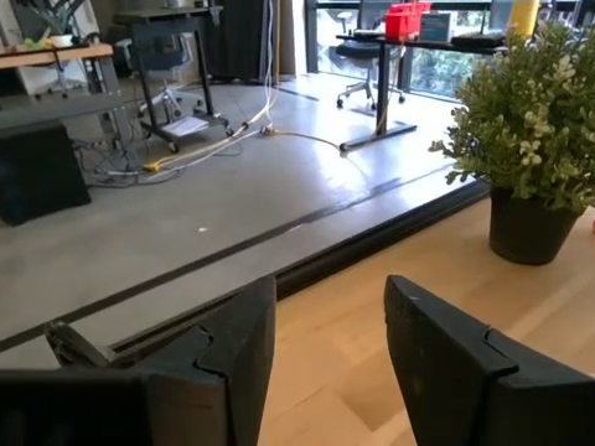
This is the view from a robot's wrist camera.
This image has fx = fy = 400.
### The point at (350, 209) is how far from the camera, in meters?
2.22 meters

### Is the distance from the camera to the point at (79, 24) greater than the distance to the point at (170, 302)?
Yes

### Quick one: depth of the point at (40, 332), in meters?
1.52 meters

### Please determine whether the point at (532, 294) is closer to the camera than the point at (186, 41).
Yes

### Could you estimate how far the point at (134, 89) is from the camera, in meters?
3.54 meters

